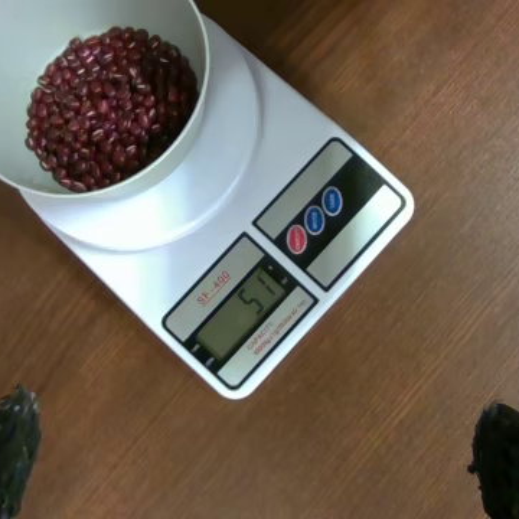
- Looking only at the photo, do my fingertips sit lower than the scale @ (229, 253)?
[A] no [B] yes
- B
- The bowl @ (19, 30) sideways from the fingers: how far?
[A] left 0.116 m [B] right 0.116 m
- A
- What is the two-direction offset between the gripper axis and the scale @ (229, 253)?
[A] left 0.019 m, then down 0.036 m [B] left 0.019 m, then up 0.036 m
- A
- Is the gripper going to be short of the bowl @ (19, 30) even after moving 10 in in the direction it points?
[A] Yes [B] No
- B
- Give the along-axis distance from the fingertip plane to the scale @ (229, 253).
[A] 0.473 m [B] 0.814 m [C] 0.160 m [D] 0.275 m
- C
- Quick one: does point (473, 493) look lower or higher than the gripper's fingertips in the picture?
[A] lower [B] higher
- A
